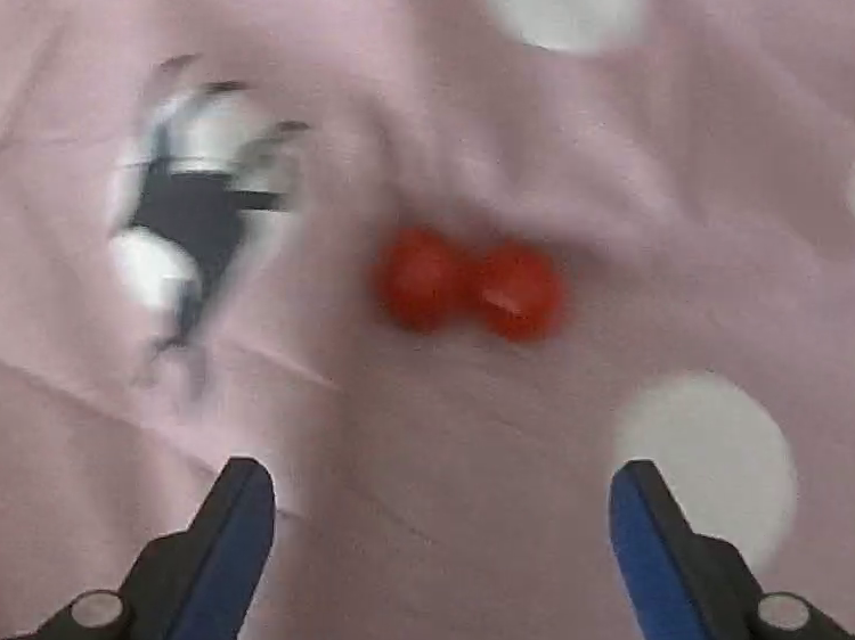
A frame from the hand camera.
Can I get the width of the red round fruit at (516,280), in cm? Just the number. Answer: 2.7
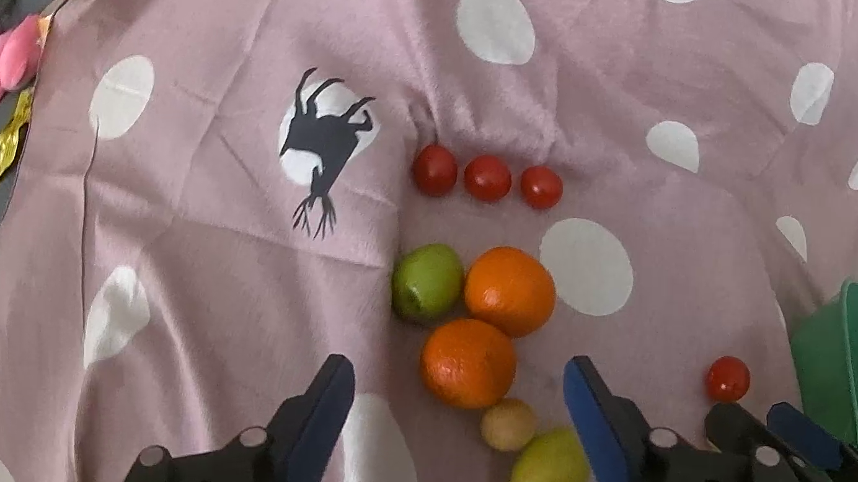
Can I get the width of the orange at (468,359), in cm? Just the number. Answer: 4.1
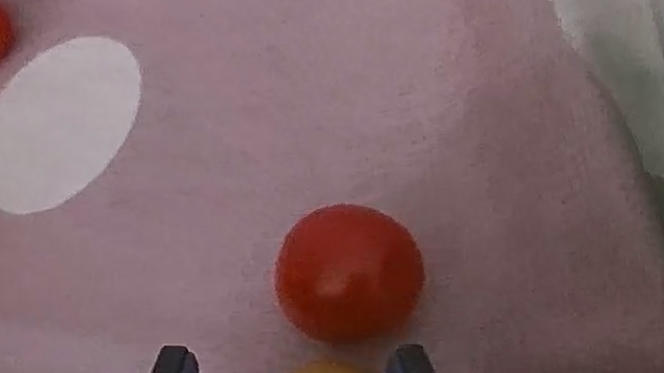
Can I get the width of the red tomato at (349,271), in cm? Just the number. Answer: 3.1
